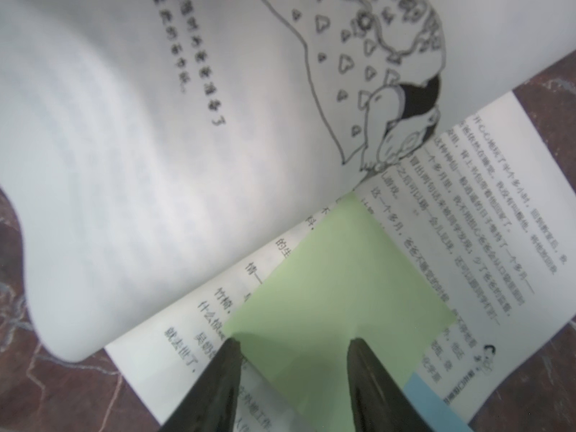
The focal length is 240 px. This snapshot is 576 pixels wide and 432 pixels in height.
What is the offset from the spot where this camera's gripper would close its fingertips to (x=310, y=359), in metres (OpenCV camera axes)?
(0.006, 0.006, 0.006)

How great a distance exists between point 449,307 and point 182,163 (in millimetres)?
124

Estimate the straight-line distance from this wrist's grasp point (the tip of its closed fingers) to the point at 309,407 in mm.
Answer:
26

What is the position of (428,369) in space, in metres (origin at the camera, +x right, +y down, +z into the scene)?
(0.064, 0.064, 0.109)

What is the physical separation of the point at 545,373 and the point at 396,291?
0.335 ft

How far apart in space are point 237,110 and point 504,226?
0.132 m

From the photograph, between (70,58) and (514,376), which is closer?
(70,58)

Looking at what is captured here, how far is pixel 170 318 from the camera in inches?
3.76

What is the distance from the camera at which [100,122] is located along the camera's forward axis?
2.41 inches

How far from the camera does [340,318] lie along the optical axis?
0.339 ft

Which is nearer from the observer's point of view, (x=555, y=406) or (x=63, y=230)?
(x=63, y=230)

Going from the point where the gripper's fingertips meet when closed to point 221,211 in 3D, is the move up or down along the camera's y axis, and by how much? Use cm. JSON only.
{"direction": "up", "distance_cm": 5.0}

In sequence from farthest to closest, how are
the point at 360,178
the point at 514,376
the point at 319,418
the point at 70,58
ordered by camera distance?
the point at 514,376, the point at 319,418, the point at 360,178, the point at 70,58

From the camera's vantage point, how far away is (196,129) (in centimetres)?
6.2

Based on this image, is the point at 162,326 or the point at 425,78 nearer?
the point at 425,78

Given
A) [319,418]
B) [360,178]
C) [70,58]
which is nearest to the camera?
[70,58]

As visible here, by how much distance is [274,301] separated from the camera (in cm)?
10.0

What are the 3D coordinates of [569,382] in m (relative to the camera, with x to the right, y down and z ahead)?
(0.154, 0.085, 0.130)

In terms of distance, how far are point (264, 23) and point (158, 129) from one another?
3.7 cm

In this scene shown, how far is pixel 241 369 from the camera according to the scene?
98 mm

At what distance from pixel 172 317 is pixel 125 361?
25 mm

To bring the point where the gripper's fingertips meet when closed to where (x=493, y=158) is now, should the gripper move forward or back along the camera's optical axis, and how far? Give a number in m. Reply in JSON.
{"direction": "forward", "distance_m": 0.018}

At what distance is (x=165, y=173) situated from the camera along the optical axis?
0.064m

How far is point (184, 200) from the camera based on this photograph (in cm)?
6.6

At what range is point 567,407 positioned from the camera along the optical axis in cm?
13.1

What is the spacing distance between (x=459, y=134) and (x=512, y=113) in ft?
0.109

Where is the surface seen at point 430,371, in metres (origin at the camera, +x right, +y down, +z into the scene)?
(0.065, 0.065, 0.109)
